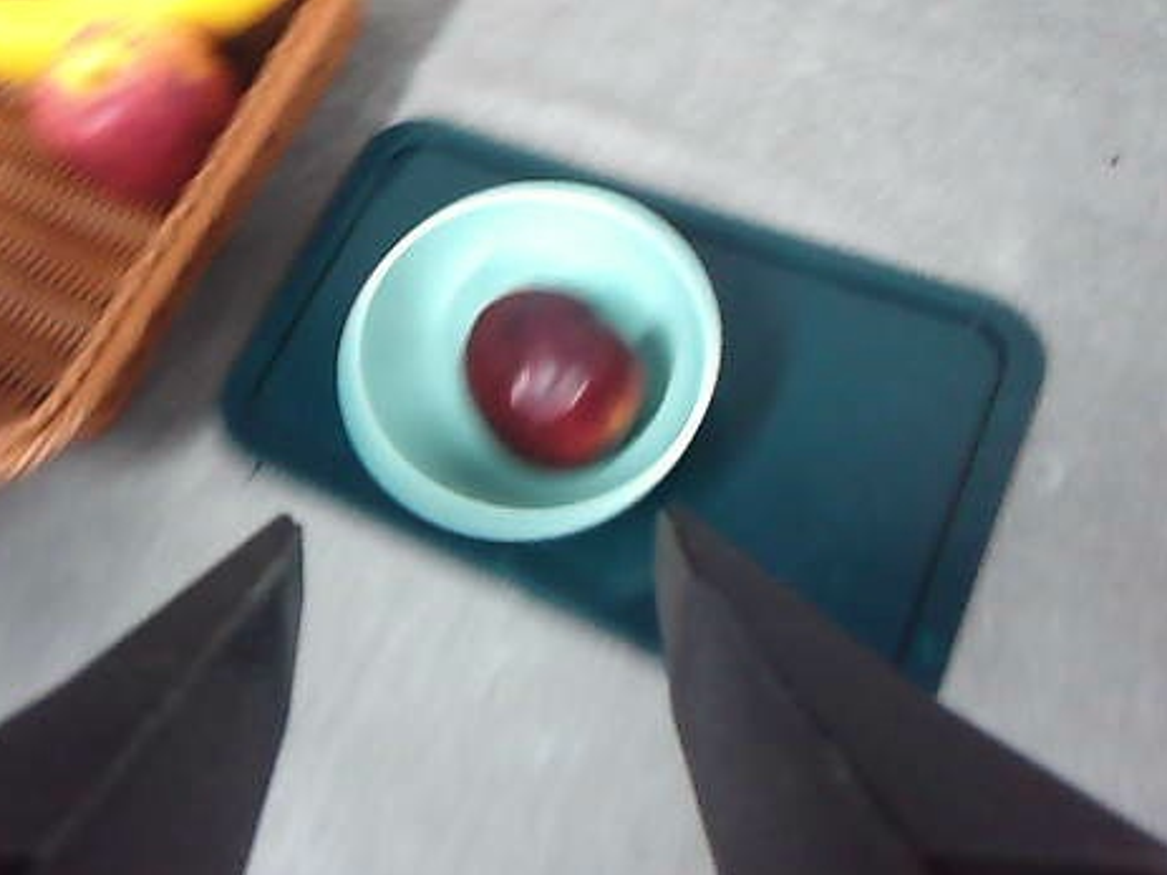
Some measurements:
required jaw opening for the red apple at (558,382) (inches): 2.5
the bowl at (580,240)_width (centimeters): 12.6
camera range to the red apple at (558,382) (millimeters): 359
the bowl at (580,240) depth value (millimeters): 395
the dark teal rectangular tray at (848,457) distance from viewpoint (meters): 0.387
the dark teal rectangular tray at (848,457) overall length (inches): 10.6
